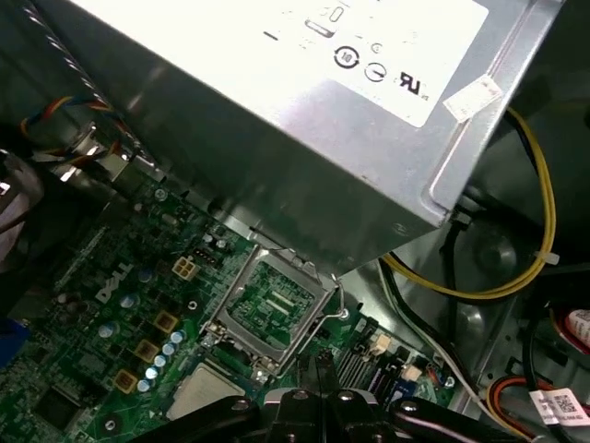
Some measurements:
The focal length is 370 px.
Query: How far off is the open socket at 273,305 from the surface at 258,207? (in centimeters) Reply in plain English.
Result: Approximately 7.2 cm.
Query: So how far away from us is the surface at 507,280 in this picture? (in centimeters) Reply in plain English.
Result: That's 24.0 cm.
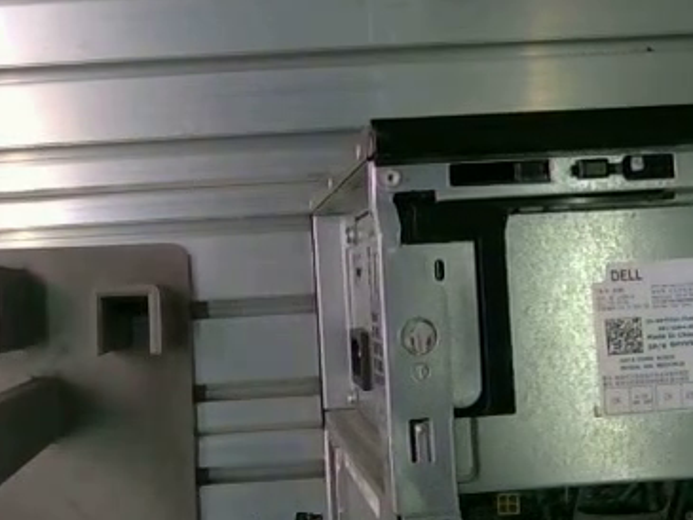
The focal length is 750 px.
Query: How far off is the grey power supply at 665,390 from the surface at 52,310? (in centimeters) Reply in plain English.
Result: Approximately 26.0 cm.
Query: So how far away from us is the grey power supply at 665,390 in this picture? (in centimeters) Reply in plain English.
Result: That's 22.1 cm.
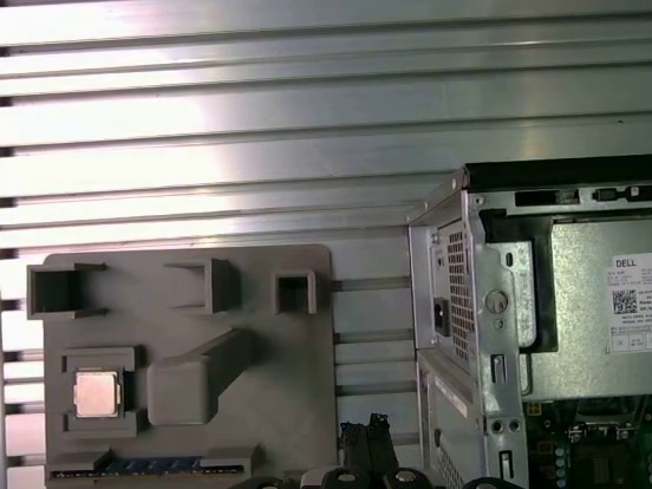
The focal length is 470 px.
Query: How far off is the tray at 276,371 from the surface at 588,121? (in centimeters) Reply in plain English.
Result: Approximately 31.2 cm.
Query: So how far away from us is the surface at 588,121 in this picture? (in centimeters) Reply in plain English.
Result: That's 36.3 cm.
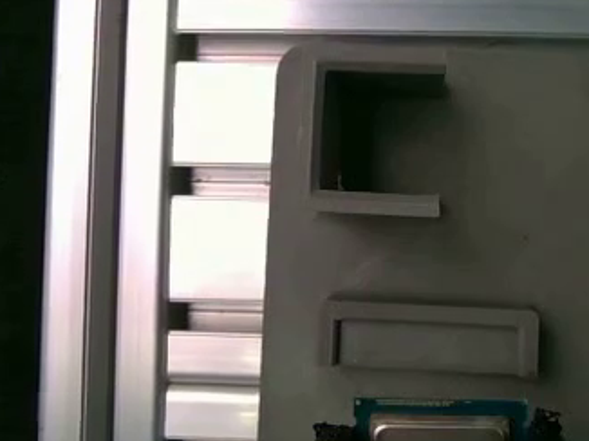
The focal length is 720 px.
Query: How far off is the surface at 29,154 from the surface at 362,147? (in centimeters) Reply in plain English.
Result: Approximately 103.2 cm.
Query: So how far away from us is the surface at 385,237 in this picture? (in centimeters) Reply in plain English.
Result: That's 20.3 cm.
